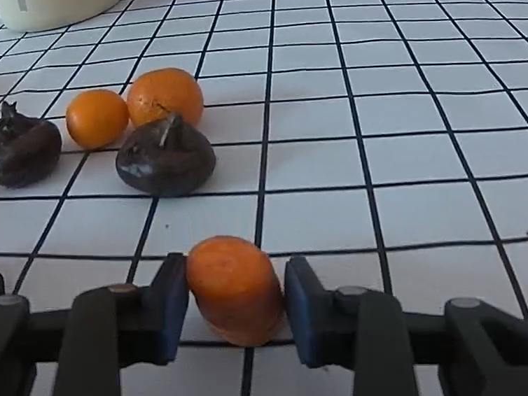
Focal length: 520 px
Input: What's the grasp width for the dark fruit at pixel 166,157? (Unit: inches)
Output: ~1.6 inches
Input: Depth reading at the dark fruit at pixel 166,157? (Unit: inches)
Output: ~8.8 inches
